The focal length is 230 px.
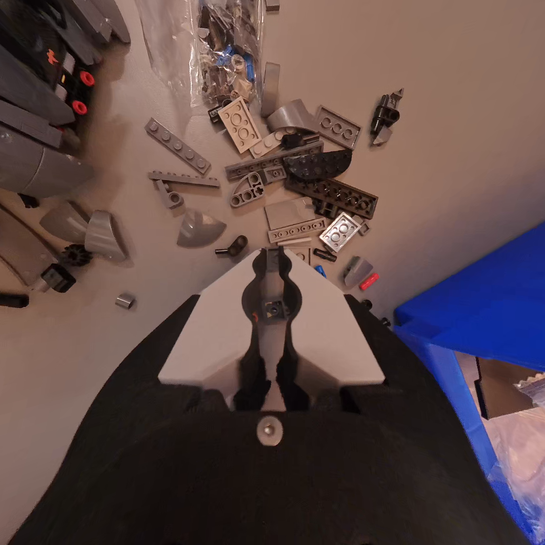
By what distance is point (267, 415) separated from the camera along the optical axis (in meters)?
0.052

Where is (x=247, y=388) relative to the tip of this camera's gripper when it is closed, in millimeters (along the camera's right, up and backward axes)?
(-19, -99, -14)

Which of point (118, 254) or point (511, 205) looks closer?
point (118, 254)

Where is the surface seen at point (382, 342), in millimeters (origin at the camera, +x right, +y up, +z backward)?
(36, -23, -74)

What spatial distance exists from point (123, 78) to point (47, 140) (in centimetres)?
6.1

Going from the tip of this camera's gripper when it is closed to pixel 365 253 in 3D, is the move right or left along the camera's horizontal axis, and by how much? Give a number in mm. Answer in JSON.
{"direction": "right", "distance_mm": 68}

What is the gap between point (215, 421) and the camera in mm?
51

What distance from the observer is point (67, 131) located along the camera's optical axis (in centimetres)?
11.6

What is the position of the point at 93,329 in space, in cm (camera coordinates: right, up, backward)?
(-11.5, -3.7, -14.7)

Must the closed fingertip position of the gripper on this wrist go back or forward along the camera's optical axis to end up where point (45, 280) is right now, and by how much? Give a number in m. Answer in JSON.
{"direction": "back", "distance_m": 0.030}

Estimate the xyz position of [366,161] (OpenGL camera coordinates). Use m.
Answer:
(0.065, 0.077, -0.157)

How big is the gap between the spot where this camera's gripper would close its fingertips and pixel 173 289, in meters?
0.071

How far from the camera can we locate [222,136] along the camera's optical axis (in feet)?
0.466

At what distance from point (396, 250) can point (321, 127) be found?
0.329ft

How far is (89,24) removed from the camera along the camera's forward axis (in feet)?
0.361

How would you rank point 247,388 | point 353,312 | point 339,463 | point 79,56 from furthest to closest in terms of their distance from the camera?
point 247,388 → point 79,56 → point 353,312 → point 339,463

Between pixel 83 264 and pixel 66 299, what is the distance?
0.087 ft

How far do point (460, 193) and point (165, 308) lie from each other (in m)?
0.227

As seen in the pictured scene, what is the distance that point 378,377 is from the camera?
0.064 meters

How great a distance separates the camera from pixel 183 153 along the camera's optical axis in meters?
0.138

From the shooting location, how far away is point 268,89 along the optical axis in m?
0.133

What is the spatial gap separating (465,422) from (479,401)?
3.0cm

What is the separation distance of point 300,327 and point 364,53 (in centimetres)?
18.0

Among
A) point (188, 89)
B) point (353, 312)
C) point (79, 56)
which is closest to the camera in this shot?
point (353, 312)

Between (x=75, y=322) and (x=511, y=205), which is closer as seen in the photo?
(x=75, y=322)

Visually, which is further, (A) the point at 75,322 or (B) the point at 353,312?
(A) the point at 75,322

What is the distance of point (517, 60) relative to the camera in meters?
0.162
